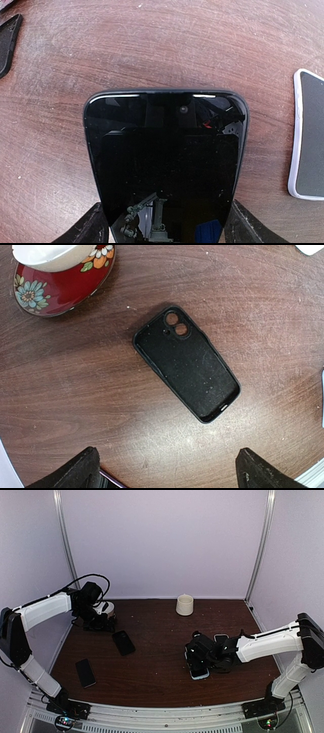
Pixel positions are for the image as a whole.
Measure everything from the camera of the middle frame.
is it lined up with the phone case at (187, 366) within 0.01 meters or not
Nope.
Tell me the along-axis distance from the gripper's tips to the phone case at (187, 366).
0.13 meters.
